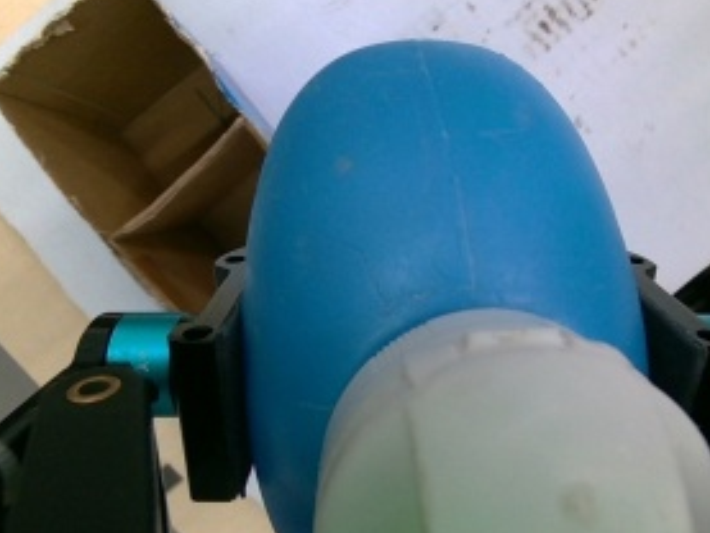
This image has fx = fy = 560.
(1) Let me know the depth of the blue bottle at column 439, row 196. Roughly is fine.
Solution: 3 inches
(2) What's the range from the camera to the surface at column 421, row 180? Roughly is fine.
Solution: 3 inches
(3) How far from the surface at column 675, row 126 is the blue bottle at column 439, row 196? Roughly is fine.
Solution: 18 inches
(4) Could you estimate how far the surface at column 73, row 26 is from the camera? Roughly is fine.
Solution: 12 inches
